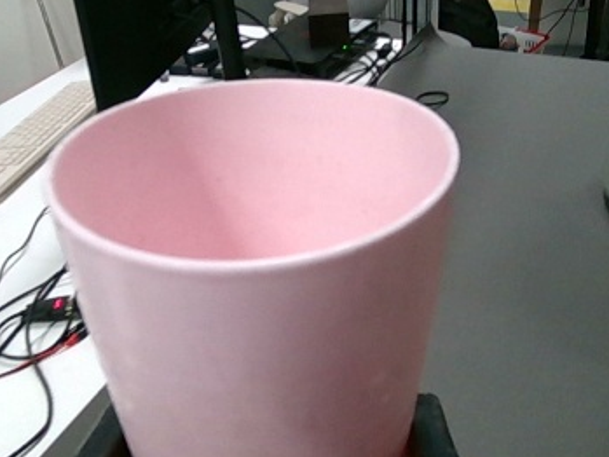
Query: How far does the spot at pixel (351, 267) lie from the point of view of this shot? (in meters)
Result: 0.088 meters
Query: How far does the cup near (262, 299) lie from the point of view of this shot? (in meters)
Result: 0.087 meters
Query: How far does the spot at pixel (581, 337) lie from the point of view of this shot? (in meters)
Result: 0.729 meters
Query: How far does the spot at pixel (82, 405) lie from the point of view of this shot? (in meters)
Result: 0.722 meters
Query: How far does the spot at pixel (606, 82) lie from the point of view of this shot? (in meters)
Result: 1.201 meters
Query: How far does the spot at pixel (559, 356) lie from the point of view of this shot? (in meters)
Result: 0.710 meters
